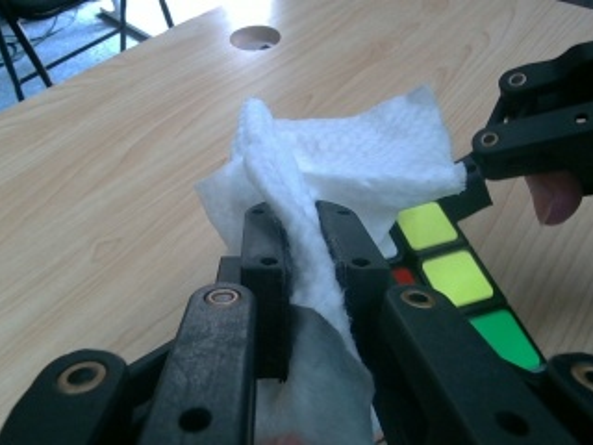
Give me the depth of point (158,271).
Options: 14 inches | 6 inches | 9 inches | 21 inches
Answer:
9 inches
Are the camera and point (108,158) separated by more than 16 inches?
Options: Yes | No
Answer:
No
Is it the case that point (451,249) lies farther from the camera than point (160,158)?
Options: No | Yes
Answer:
No
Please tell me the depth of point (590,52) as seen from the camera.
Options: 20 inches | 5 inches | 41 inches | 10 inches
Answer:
5 inches
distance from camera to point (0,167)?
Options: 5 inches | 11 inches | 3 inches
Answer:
11 inches
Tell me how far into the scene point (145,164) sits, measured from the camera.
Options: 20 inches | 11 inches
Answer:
11 inches
